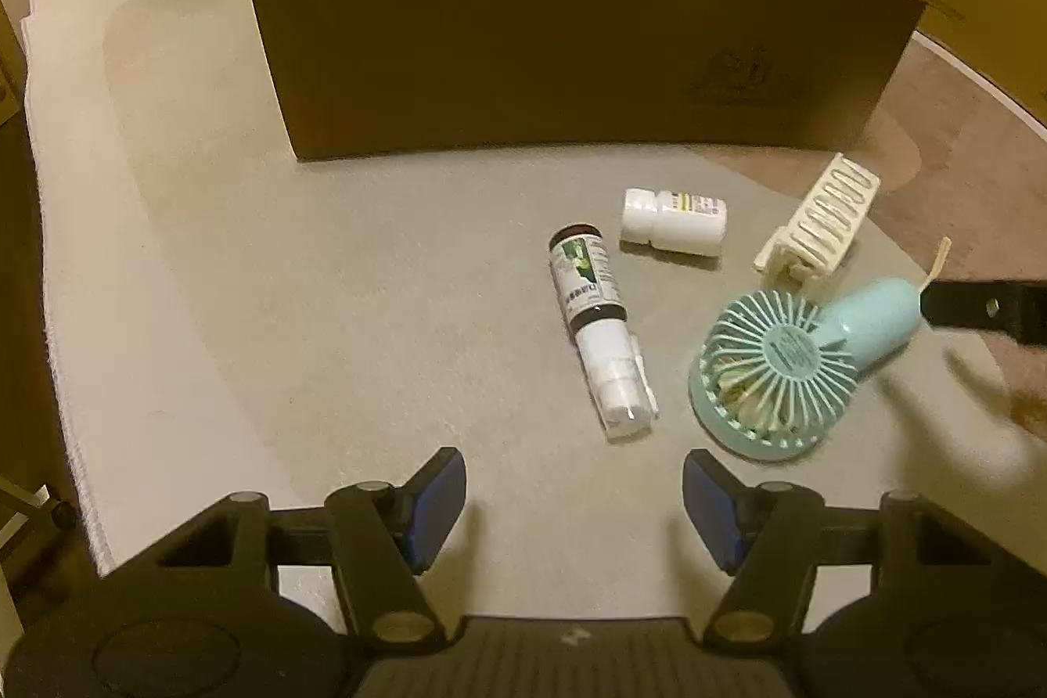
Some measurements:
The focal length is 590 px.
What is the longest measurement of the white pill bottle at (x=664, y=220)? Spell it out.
forty-seven millimetres
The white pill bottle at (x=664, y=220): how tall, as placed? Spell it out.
twenty-eight millimetres
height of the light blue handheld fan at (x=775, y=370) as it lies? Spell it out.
thirty-five millimetres
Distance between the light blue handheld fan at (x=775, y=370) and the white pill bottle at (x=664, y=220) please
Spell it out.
eighty-eight millimetres
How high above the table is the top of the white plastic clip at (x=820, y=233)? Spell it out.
forty-six millimetres
